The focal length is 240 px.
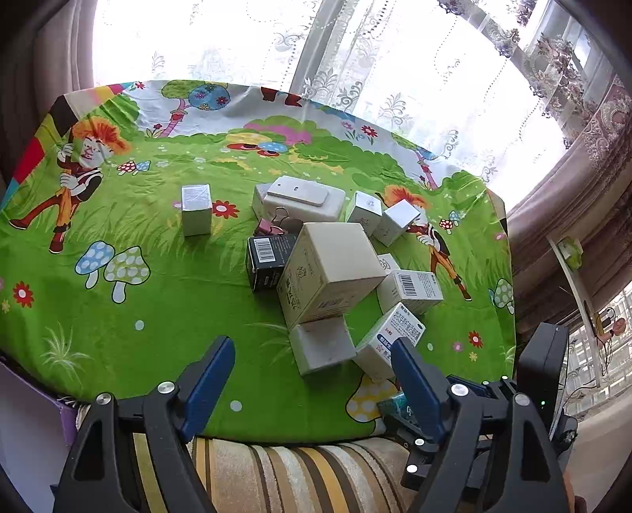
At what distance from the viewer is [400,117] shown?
1.722 ft

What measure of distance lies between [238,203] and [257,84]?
0.442 meters

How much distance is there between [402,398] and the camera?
191 mm

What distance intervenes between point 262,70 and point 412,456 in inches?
29.52

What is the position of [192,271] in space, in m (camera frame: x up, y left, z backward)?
(0.002, 0.120, -0.226)

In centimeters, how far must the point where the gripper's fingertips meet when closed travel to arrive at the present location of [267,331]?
9.9

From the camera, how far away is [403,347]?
100 millimetres

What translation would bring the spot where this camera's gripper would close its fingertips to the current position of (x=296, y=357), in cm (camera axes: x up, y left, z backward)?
(-4.1, 1.3, -7.8)

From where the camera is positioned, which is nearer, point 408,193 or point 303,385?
point 303,385

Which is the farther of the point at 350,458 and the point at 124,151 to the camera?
the point at 124,151

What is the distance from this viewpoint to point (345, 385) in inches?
8.35

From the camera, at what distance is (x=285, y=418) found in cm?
17.9

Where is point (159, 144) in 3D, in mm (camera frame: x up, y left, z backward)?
(229, 271, -328)

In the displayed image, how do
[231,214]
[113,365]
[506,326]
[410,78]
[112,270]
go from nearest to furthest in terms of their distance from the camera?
[113,365] → [112,270] → [231,214] → [506,326] → [410,78]

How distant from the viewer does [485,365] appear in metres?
0.275

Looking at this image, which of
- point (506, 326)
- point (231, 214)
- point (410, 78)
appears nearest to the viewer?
point (231, 214)

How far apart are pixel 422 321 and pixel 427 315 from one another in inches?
0.62

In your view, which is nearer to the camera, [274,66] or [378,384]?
[378,384]

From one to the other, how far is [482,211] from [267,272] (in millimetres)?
445

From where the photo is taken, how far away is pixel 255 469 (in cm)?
12.3

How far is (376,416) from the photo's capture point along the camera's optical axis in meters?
0.200

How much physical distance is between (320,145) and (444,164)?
32.3 cm

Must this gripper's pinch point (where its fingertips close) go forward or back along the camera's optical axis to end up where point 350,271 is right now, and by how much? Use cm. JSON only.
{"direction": "forward", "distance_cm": 2.9}

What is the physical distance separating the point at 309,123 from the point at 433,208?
1.083 feet

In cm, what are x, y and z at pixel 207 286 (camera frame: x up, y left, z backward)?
(-1.4, 10.2, -22.3)

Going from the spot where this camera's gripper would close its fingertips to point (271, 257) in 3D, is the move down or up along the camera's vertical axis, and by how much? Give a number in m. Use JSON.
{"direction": "up", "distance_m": 0.048}

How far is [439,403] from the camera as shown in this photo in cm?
6.4
